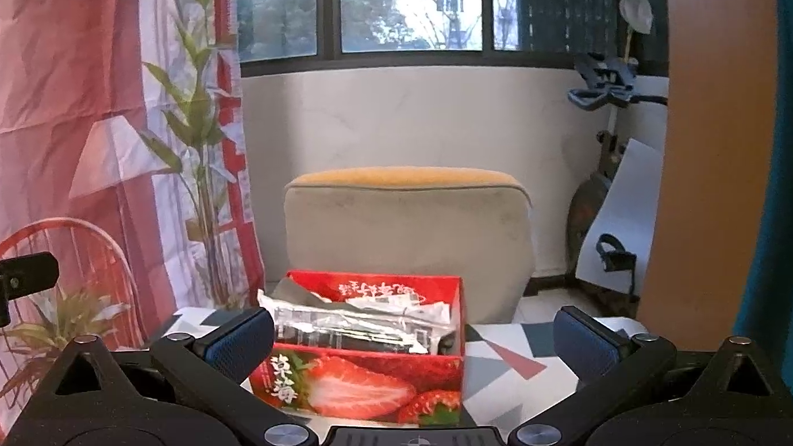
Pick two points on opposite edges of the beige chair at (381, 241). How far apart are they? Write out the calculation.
Actual span ≈ 44.9 cm
Endpoints: (286, 236), (533, 249)
Span in the image = √((533 − 286)² + (249 − 236)²) = 247 px
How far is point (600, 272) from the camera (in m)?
1.33
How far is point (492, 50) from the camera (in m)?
1.91
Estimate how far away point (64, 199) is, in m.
0.52
